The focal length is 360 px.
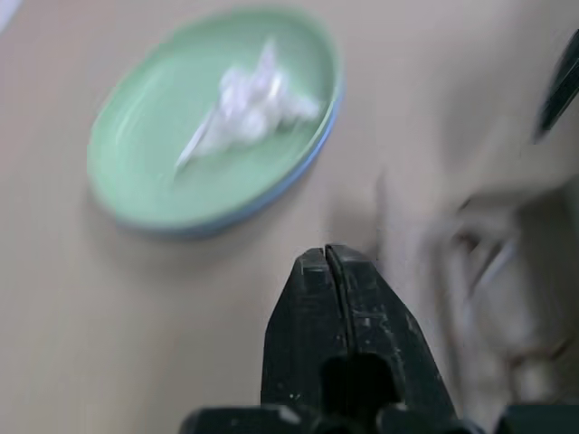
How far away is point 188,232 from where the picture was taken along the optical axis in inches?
8.71

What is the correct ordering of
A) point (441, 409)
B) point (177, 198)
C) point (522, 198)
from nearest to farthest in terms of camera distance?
point (441, 409)
point (522, 198)
point (177, 198)

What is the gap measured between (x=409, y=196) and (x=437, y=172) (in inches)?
0.83

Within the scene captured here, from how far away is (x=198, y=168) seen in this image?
0.779 feet

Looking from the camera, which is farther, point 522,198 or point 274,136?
point 274,136

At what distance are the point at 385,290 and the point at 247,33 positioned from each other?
0.834 ft

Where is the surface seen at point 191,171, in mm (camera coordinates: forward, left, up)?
(238, 65, 32)

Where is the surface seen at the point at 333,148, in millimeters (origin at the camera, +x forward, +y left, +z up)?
(221, -27, 44)

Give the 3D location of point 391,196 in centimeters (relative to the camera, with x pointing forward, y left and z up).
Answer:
(19.7, -5.6, 1.3)

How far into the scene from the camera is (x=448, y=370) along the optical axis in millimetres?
156

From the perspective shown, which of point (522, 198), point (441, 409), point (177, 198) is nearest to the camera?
point (441, 409)

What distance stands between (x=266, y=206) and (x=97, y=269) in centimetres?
12.2

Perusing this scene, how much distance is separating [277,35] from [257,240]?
0.154 m

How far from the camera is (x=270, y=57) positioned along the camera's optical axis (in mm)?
251

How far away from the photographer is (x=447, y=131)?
0.673 feet

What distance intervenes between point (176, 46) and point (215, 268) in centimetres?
19.3

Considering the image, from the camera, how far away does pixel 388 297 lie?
7.2 cm

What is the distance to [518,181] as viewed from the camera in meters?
0.182

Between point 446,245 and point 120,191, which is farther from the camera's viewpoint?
point 120,191

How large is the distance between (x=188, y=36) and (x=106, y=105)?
0.280ft

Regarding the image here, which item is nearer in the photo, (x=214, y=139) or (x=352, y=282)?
(x=352, y=282)

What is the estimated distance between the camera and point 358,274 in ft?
0.251

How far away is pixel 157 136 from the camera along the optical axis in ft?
0.864
